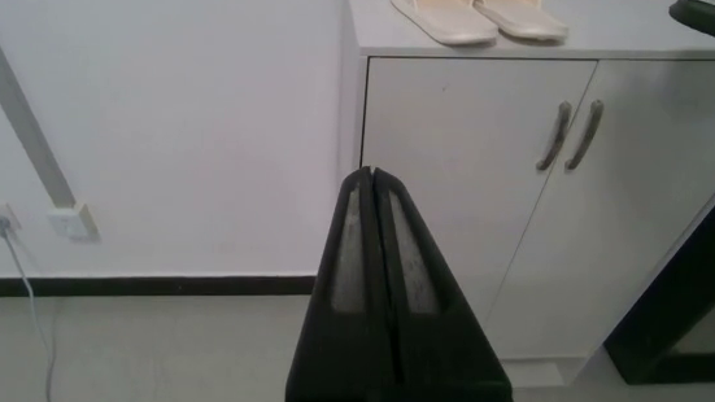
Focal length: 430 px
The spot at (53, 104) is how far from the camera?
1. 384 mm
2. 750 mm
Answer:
2
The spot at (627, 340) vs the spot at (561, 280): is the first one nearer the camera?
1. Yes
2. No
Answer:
2
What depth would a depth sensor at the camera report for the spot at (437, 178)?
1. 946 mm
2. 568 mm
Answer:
2
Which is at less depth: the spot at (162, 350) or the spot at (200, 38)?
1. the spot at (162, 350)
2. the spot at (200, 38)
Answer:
2
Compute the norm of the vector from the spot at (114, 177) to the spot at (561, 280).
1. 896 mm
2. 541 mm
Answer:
1
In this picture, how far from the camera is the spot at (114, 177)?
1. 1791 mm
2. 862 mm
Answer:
2
